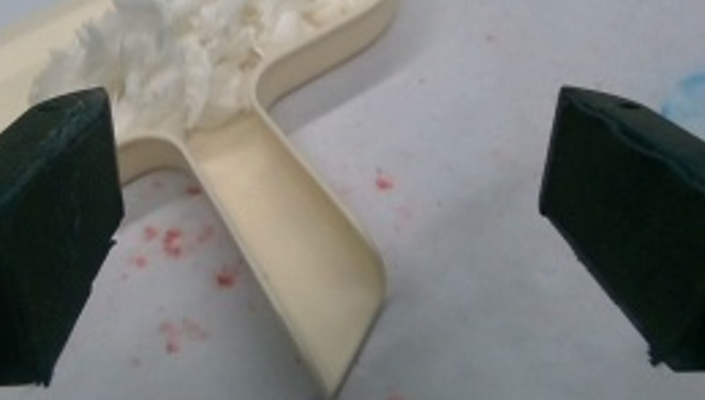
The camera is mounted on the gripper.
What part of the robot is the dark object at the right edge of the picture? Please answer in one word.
Finger
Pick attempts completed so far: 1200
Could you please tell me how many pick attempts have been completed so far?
1200 pick attempts
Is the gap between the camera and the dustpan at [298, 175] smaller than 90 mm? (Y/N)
N
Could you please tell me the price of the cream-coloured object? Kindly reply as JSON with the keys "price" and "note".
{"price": null, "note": "The price can't be determined from the photo."}
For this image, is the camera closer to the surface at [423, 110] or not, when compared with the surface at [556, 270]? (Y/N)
N
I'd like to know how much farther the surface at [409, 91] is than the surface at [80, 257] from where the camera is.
It's 100 mm deeper.
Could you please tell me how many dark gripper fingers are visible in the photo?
There are two dark gripper fingers visible.
